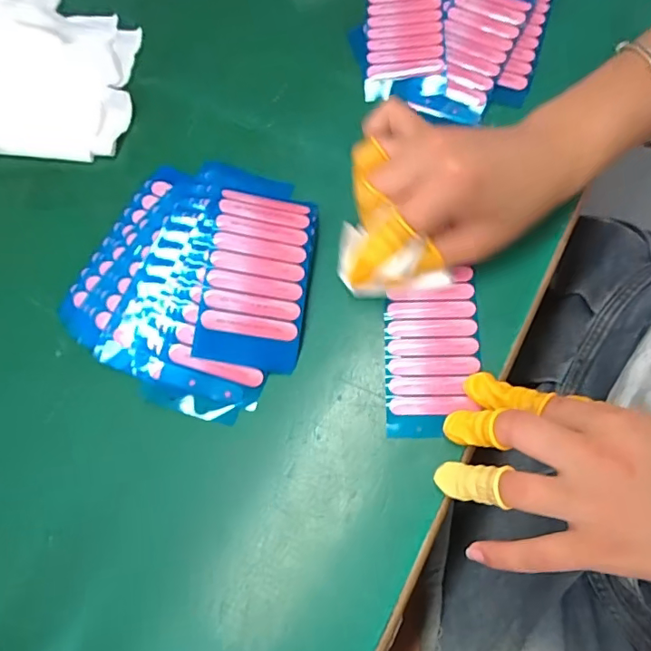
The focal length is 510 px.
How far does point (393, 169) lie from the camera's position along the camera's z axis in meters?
0.281

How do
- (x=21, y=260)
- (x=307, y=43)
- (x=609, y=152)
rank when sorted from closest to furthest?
(x=609, y=152), (x=21, y=260), (x=307, y=43)

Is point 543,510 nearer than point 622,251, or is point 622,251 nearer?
point 543,510

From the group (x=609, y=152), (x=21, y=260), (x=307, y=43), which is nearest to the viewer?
(x=609, y=152)

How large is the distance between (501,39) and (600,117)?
12.2 centimetres

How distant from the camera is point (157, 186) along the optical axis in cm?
34.7

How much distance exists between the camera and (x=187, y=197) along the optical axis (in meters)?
0.334

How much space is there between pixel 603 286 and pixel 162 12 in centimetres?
40.3

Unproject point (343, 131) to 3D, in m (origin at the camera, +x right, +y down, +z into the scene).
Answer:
(0.014, -0.127, 0.365)

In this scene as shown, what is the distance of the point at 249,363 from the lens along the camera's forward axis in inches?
11.49

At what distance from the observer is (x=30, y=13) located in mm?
414

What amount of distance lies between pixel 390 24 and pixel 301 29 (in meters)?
0.066

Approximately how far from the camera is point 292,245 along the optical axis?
31.0 centimetres

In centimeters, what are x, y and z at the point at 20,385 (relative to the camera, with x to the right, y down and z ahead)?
(-17.4, 3.7, 30.6)

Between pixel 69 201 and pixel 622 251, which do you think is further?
pixel 622 251

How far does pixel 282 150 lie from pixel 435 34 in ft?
0.439

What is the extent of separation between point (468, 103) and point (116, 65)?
0.242 metres

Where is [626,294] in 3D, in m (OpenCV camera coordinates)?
(0.253, -0.025, 0.415)

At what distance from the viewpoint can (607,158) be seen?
28.7 cm

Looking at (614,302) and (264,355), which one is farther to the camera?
(614,302)

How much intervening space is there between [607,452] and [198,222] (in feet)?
0.824

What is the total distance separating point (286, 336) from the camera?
29.2 cm

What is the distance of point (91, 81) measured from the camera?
1.263 feet
